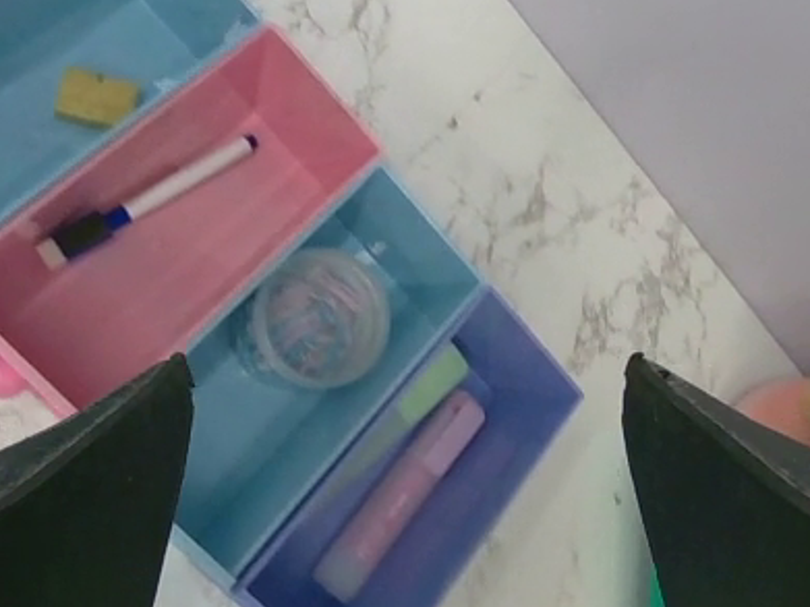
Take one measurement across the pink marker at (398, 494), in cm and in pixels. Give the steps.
Physical size ≈ 11.5 cm
Endpoints: (327, 592), (471, 397)
Size in the image = √((471 − 327)² + (592 − 397)²) = 242 px
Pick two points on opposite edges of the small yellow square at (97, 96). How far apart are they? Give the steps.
Physical size ≈ 2.4 cm
Endpoints: (91, 125), (103, 75)
Size in the image = √((103 − 91)² + (125 − 75)²) = 51 px
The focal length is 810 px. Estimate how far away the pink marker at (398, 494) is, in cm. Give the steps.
Depth = focal length × physical size ÷ size in the image = 810 × 11.5 ÷ 242 = 38.5 cm
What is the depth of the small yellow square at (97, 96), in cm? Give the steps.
Depth = focal length × physical size ÷ size in the image = 810 × 2.4 ÷ 51 = 38.1 cm
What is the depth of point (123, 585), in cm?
11.4
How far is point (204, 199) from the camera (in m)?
0.384
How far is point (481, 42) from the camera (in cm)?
47.9
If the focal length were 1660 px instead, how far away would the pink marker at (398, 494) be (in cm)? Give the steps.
Depth = focal length × physical size ÷ size in the image = 1660 × 11.5 ÷ 242 = 78.9 cm
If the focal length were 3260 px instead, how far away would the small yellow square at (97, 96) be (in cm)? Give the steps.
Depth = focal length × physical size ÷ size in the image = 3260 × 2.4 ÷ 51 = 153.4 cm
